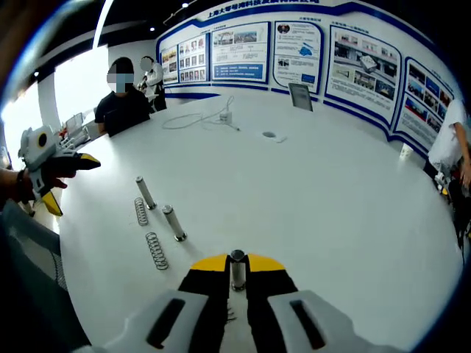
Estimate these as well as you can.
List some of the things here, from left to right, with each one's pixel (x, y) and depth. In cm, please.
laptop: [116, 121], 49.4 cm
metal coil spring: [142, 218], 19.9 cm
metal coil spring: [160, 260], 15.4 cm
white charger with cable: [225, 117], 48.5 cm

